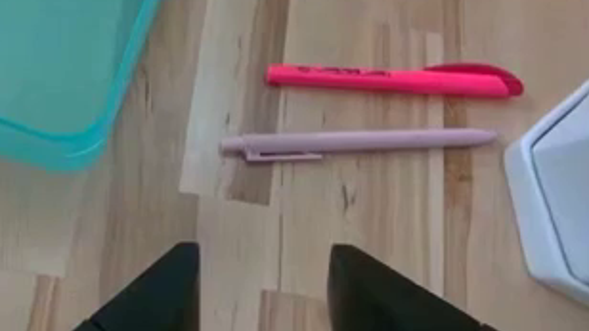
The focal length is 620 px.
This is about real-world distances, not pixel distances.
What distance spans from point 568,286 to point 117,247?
0.687ft

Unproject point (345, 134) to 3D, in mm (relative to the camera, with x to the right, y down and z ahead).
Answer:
(24, -15, 316)

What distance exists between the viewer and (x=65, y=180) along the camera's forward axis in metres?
0.279

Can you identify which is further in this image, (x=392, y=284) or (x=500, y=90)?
(x=500, y=90)

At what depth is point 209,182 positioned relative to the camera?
0.971 feet

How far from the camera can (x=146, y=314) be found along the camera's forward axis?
75 millimetres

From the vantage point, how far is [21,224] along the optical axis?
0.267m

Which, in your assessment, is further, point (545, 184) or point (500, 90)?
point (500, 90)

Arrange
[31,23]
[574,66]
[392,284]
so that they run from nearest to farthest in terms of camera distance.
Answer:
[392,284], [31,23], [574,66]

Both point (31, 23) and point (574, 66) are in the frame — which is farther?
point (574, 66)

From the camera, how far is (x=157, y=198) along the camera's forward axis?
287 mm

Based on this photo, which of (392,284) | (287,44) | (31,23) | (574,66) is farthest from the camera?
(574,66)

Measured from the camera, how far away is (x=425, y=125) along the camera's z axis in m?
0.335

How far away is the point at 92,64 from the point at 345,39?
13.4 cm

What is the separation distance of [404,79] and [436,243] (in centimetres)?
8.5

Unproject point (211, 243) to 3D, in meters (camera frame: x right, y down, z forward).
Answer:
(-0.040, 0.037, 0.287)

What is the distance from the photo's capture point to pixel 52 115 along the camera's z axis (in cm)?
28.8

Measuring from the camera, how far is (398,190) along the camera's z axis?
31.8 cm

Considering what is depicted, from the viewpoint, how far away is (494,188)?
33.2 centimetres

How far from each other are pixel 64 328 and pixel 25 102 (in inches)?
4.29

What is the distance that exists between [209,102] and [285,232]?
75 millimetres

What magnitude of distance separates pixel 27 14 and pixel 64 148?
0.107 metres

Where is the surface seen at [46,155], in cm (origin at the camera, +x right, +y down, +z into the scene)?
(-10.5, -0.4, 25.1)
